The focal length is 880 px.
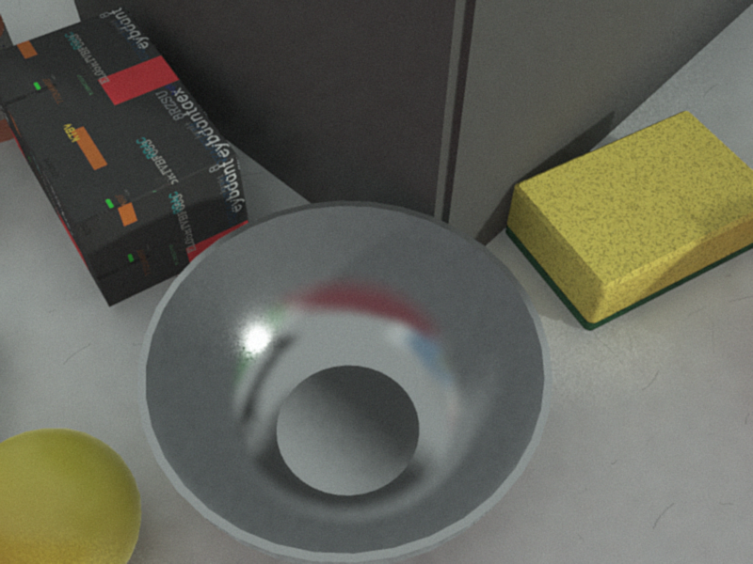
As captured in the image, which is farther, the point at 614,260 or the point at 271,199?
the point at 271,199

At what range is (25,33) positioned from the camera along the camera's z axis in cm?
53.9

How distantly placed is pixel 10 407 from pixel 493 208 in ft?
0.79

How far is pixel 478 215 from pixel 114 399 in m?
0.19

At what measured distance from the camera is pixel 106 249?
1.288 ft

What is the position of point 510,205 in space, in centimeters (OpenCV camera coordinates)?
(6.7, -3.8, 44.0)

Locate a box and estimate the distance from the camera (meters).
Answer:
[120, 151], 0.396 meters

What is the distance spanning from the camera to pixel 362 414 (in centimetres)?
38.7

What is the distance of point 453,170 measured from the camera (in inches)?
14.37

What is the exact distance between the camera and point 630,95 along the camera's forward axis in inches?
18.99

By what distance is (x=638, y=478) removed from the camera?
0.38m

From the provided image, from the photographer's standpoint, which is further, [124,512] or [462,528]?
[124,512]

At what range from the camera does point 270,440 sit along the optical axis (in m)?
0.38

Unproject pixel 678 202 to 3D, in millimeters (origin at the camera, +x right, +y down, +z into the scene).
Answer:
(143, -38, 417)

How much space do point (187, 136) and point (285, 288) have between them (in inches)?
3.27

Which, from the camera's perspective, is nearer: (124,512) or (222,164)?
(124,512)

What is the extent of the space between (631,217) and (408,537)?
7.21 inches

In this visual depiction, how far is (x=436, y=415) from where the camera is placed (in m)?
0.39

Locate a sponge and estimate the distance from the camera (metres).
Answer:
[634, 218], 0.411 metres
